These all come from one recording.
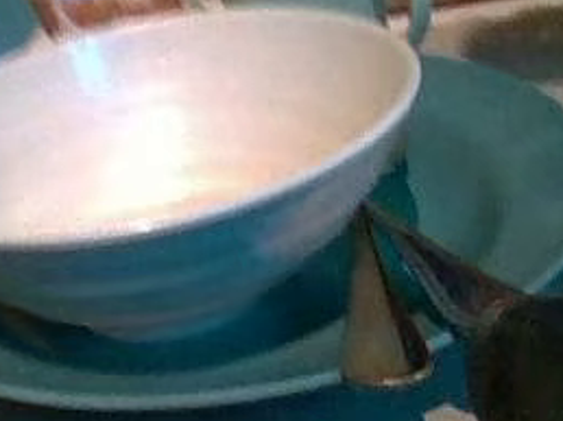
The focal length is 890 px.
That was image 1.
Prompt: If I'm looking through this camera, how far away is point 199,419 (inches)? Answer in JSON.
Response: {"answer_in": 9.1}

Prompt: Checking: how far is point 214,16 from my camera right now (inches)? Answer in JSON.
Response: {"answer_in": 12.6}

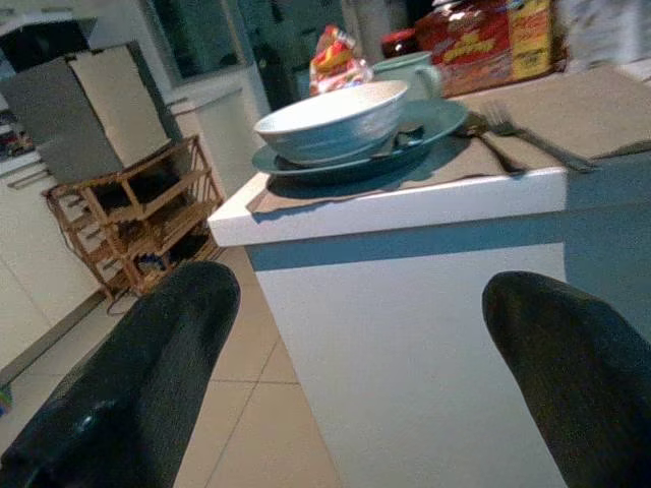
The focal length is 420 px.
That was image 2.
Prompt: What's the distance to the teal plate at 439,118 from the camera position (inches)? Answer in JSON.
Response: {"answer_in": 17.9}

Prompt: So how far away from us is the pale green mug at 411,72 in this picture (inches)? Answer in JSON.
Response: {"answer_in": 20.6}

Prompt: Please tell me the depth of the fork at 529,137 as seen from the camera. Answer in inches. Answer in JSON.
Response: {"answer_in": 15.3}

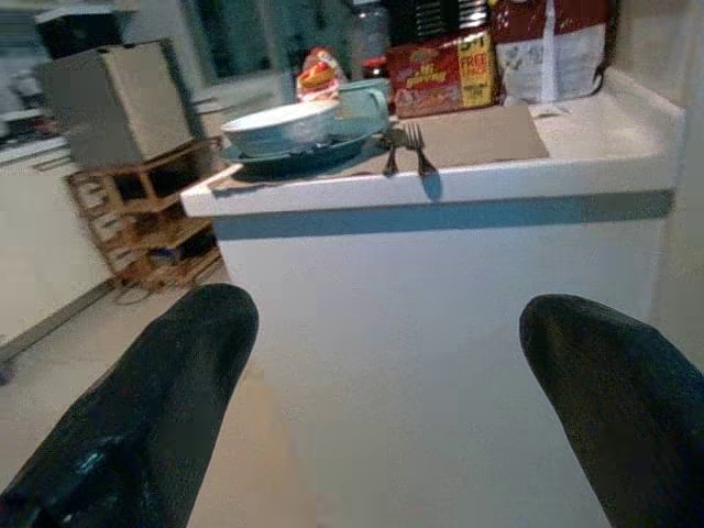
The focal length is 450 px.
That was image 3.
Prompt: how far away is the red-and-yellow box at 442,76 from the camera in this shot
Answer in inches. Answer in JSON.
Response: {"answer_in": 29.7}

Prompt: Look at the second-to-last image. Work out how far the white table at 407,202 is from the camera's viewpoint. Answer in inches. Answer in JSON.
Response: {"answer_in": 14.1}

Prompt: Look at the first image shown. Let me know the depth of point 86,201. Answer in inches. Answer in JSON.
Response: {"answer_in": 11.4}

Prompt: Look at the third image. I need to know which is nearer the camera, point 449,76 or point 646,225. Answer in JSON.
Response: {"answer": "point 646,225"}

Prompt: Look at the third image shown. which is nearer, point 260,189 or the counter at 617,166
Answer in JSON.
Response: {"answer": "counter at 617,166"}

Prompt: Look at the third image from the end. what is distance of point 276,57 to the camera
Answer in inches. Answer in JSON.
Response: {"answer_in": 11.9}

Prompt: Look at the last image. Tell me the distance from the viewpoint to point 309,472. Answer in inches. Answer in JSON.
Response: {"answer_in": 33.5}

